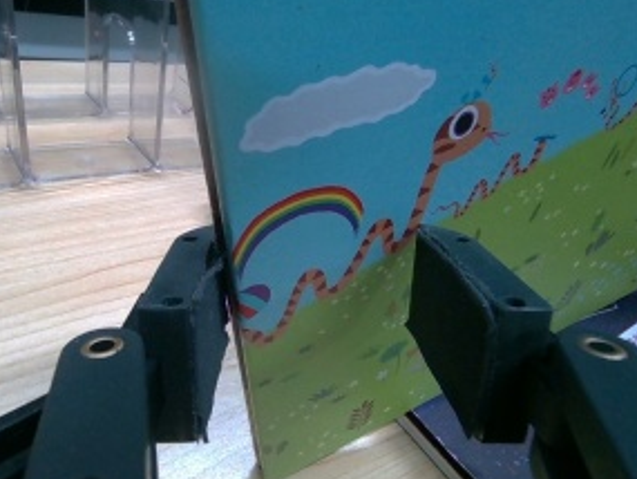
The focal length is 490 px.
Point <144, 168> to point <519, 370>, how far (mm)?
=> It comes to 290 mm.
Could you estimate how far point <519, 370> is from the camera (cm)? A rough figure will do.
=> Somewhere near 7 cm.
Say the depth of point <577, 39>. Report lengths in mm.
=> Around 92 mm.
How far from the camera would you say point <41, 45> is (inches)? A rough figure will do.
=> Roughly 62 in from the viewpoint.
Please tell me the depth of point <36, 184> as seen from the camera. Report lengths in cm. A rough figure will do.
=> I'd say 27 cm.
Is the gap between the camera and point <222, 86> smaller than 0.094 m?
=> yes
